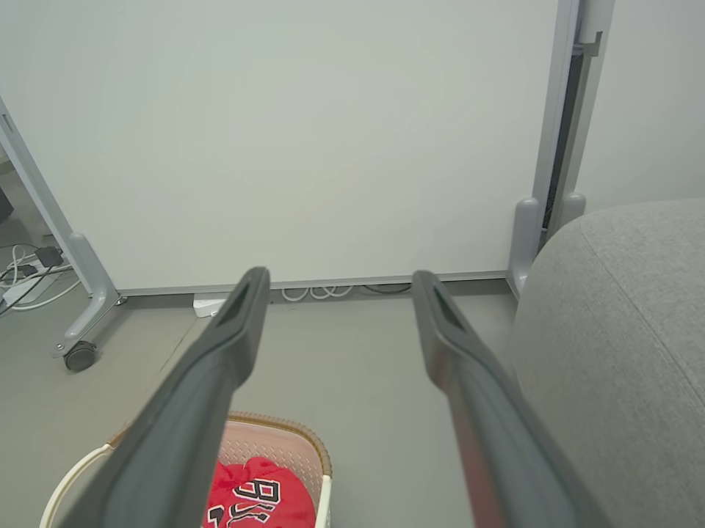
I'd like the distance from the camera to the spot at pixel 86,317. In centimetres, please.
78.0
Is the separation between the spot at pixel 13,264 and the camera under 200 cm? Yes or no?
yes
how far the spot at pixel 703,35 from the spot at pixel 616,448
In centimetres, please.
61.3
